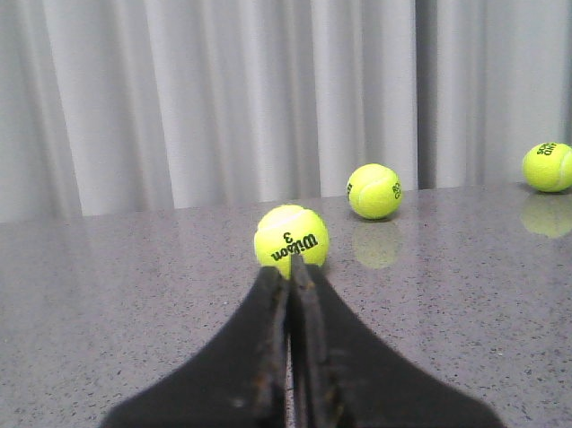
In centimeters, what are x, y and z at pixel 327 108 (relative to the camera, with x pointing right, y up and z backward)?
(6.0, 15.3, -62.8)

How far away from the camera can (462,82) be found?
2.029ft

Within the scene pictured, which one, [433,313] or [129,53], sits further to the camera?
[129,53]

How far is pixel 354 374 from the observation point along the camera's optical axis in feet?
0.228

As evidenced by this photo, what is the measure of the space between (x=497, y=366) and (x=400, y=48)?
0.459 meters

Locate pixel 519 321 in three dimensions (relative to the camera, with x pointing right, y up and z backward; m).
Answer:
(0.161, -0.074, -0.309)

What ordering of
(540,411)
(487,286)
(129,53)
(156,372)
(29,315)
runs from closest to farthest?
(540,411), (156,372), (487,286), (29,315), (129,53)

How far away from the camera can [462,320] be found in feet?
1.039

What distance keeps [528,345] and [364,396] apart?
26.7cm

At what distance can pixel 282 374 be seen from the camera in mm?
85

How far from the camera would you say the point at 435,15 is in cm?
59.2

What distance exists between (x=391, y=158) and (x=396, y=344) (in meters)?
0.405

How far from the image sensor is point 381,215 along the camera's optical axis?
530 millimetres

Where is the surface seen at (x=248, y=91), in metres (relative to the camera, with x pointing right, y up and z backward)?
(-0.055, 0.179, -0.634)

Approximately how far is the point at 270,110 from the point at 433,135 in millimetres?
243

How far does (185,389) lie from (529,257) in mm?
413

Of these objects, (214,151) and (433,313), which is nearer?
(433,313)

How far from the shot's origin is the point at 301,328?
0.099 metres

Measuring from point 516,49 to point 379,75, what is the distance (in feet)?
0.640

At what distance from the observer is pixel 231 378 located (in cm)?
6.7

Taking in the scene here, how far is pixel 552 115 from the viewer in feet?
2.044

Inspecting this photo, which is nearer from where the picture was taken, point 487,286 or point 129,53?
point 487,286

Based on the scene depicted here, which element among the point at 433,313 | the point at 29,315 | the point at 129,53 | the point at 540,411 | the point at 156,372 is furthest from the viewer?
the point at 129,53
